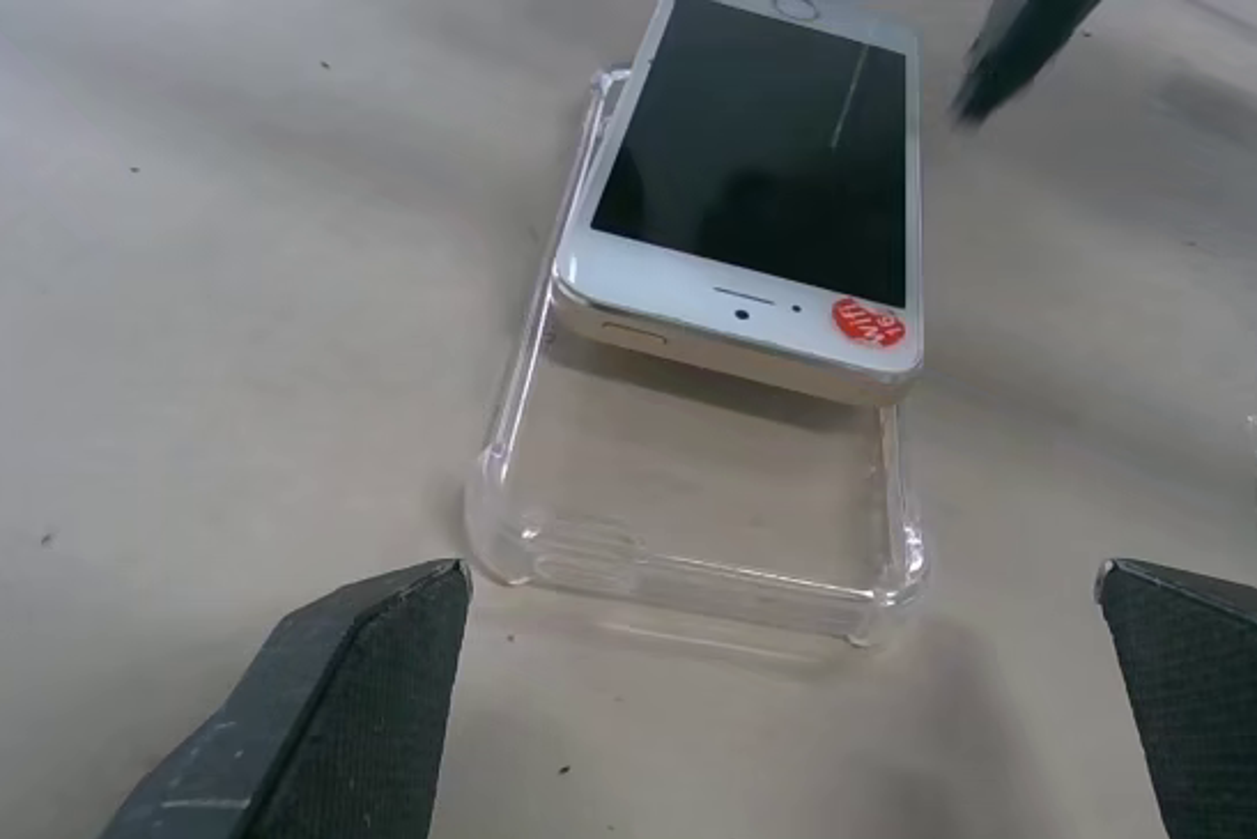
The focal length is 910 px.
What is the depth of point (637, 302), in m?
0.13
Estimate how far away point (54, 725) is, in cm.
9.0
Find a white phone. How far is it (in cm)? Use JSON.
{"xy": [741, 240], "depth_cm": 14.2}
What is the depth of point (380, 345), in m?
0.13
